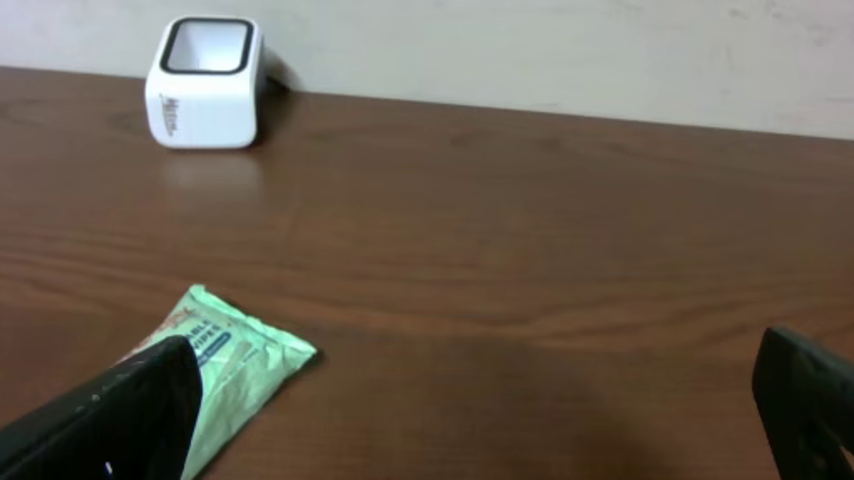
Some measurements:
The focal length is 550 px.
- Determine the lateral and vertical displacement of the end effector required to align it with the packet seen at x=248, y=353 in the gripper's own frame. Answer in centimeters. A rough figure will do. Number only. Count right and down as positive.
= (-11, 11)
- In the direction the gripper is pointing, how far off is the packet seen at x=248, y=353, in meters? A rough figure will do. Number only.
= 0.13
